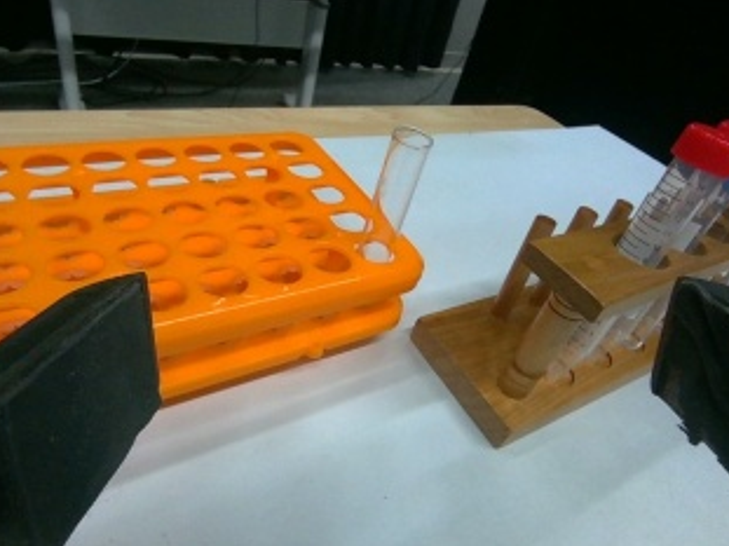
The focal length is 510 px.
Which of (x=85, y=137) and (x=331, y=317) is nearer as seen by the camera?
(x=331, y=317)

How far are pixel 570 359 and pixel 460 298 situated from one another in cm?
7.7

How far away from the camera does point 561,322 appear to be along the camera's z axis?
19.0cm

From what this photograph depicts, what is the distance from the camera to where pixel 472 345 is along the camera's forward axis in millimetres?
237

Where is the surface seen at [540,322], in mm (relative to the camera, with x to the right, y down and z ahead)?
(68, 19, 197)

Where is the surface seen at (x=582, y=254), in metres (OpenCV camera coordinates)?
(0.078, -0.007, 0.183)

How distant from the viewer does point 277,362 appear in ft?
0.667

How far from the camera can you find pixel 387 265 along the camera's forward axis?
21.5cm

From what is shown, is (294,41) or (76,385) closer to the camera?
(76,385)

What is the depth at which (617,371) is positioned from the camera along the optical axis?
0.812 feet

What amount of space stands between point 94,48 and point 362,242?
6.779ft

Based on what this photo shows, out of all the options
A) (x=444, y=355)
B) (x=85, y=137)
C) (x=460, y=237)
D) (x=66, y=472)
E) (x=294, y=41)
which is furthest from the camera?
(x=294, y=41)

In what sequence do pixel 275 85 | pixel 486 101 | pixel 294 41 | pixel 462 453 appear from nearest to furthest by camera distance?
pixel 462 453 < pixel 486 101 < pixel 294 41 < pixel 275 85

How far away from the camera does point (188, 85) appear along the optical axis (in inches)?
73.30

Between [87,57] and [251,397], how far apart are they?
207.0cm

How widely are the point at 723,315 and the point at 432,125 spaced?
47.9cm

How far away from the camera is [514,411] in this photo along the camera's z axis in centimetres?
21.3

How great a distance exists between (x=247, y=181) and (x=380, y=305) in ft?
0.279

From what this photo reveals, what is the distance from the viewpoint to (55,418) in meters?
0.061

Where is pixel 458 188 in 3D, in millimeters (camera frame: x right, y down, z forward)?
(71, -64, 387)

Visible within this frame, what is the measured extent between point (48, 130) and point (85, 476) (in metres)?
0.367

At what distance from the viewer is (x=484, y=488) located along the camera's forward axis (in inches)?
7.86

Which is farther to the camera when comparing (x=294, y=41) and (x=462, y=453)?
(x=294, y=41)
